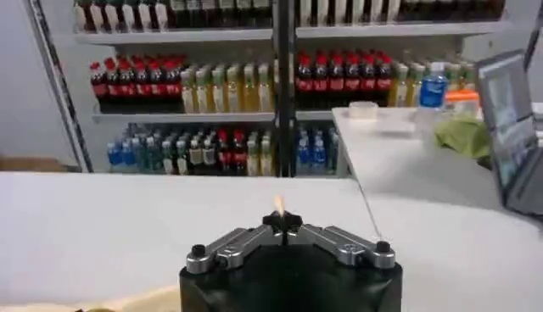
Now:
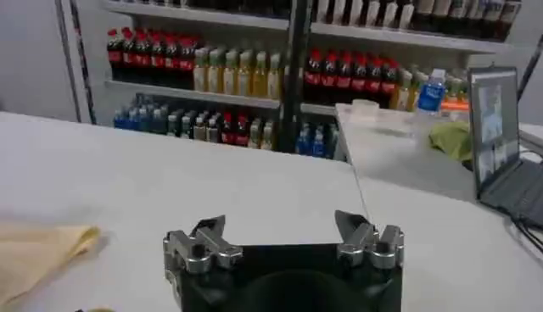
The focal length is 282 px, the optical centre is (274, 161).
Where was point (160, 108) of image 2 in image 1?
[153, 136]
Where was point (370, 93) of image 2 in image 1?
[366, 92]
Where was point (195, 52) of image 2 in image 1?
[181, 74]
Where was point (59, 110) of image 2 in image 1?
[56, 148]
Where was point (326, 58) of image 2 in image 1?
[315, 62]
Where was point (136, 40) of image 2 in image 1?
[119, 70]
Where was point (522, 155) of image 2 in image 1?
[541, 142]
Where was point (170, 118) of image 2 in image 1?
[164, 144]
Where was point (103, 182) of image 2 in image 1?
[83, 245]
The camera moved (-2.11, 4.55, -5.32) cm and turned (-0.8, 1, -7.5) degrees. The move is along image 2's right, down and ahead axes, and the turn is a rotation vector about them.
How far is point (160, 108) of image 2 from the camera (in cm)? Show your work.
Same point in image 1: (153, 136)
Lens distortion: small
Without the rotation = (153, 136) rotated by (0.8, -1, 7.5) degrees = (152, 116)
Shift in x = 152 − 160 = -8 px, too small to triangulate
Depth ≈ 151.6 cm
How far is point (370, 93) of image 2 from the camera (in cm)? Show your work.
Same point in image 1: (366, 92)
Lens distortion: small
Without the rotation = (366, 92) rotated by (0.8, -1, 7.5) degrees = (369, 101)
Shift in y = 101 − 93 = 8 px, too small to triangulate
Depth ≈ 134.8 cm
